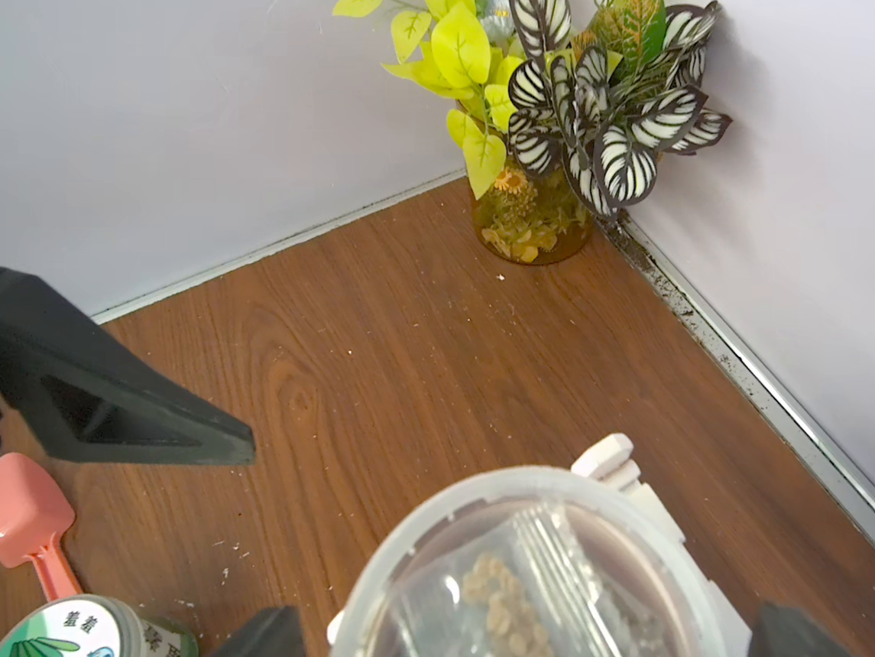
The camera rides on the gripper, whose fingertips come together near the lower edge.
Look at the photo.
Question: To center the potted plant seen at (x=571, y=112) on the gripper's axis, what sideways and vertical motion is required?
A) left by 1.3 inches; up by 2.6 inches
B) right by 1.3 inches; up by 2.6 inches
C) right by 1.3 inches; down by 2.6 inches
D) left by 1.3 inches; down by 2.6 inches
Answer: B)

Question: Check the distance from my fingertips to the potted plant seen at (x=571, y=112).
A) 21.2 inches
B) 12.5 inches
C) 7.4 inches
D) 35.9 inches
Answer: B)

